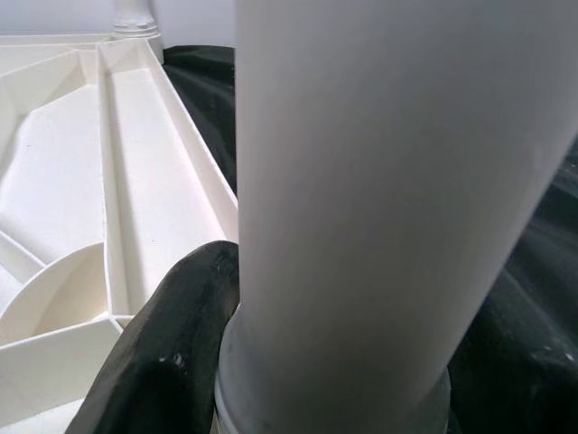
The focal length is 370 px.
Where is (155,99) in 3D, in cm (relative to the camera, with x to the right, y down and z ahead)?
(-12.2, -10.2, 33.9)

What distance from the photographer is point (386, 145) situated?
1.87 inches

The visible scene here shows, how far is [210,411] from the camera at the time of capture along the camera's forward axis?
6.0cm

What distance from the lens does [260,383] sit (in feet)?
0.199

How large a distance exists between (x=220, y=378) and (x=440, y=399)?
38mm

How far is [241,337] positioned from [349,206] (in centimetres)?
3.0

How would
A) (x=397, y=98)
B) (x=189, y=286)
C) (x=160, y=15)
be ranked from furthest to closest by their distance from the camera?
(x=160, y=15) → (x=189, y=286) → (x=397, y=98)

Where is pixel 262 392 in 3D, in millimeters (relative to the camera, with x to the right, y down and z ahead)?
(-4, 30, 61)

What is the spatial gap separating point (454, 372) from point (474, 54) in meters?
0.050

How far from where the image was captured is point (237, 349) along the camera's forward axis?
6.3 cm

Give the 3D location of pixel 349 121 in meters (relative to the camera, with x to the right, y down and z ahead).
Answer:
(0.008, -0.011, 0.047)

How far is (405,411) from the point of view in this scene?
0.196 ft

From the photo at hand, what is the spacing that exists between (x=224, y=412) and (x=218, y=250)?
0.098 ft

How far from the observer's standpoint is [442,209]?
2.02 inches

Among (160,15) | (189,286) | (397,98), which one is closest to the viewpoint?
(397,98)

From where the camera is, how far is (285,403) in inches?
2.35

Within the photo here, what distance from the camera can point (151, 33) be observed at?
1.496 feet

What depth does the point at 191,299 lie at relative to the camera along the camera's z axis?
6.3 cm

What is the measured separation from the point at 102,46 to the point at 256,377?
417mm

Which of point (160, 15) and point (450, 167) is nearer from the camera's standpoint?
point (450, 167)

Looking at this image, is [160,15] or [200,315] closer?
[200,315]

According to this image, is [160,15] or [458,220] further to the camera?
[160,15]
